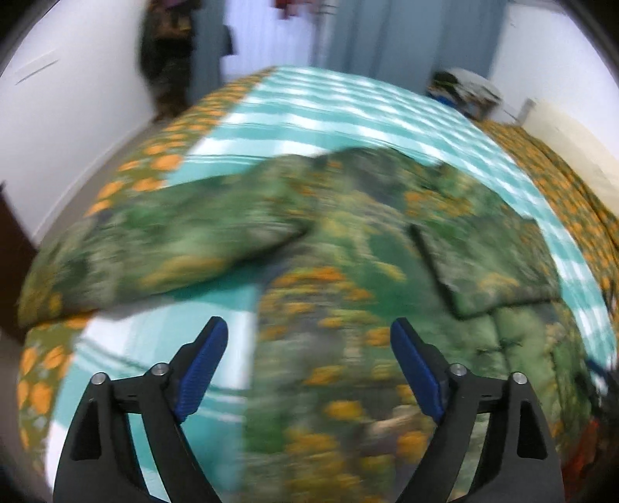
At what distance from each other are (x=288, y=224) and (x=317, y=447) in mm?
193

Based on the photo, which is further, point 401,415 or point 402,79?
point 402,79

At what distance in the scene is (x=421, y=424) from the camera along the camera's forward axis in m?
0.132

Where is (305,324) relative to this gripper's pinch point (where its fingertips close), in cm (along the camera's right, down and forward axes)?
(-0.1, 2.1, 5.8)

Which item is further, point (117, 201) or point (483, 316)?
point (117, 201)

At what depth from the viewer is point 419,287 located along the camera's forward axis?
0.219m

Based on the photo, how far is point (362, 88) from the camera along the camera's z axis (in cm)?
93.4

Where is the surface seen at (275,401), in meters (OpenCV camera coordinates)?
(-0.022, 0.100, 0.141)

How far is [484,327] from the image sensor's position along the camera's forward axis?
0.194 metres

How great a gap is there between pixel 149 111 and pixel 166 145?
1.974 meters

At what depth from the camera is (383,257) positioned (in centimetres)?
23.1

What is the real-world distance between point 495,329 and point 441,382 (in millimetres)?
211

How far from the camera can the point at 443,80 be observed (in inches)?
57.84

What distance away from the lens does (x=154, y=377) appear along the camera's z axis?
0.062 m

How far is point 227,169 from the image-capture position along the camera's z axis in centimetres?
34.3

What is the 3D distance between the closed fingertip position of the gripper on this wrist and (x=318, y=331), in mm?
61

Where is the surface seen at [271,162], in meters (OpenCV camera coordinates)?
(-0.049, -0.130, 0.312)

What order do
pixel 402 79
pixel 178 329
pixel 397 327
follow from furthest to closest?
pixel 402 79 → pixel 178 329 → pixel 397 327

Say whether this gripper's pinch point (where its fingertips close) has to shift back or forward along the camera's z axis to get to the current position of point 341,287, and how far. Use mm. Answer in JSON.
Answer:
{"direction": "forward", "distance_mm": 77}

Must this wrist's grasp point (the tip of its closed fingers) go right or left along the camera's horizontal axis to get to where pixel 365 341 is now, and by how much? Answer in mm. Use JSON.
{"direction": "right", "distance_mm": 49}

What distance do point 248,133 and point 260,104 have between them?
0.737 feet

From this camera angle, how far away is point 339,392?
0.152 m

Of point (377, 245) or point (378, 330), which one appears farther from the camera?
point (377, 245)

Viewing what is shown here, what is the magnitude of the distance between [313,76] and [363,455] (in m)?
1.347

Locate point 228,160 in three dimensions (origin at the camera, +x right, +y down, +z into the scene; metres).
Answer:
(-0.132, -0.162, 0.365)

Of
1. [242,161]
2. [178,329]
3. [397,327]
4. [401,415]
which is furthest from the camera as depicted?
[242,161]

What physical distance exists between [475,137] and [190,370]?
50.55 inches
